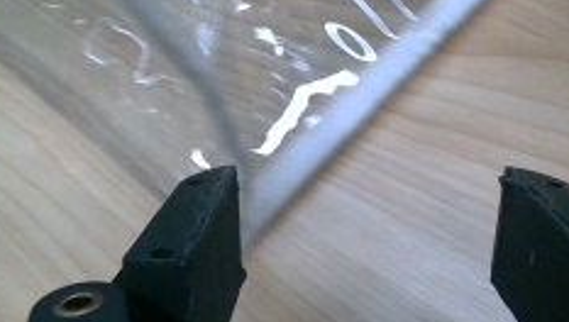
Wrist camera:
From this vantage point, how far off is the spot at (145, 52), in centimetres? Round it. The spot at (145, 52) lies at roughly 19 cm from the camera.
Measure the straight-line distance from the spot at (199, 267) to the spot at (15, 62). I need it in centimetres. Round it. The distance from the spot at (199, 267) to the spot at (15, 62) is 15 cm.
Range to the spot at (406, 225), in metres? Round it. Looking through the camera, the spot at (406, 225) is about 0.14 m away.
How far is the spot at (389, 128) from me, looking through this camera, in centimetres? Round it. Looking through the camera, the spot at (389, 128) is about 16 cm away.
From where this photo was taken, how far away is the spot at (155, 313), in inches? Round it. The estimated depth of the spot at (155, 313) from the camera is 3 in.
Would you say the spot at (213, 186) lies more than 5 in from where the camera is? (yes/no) no
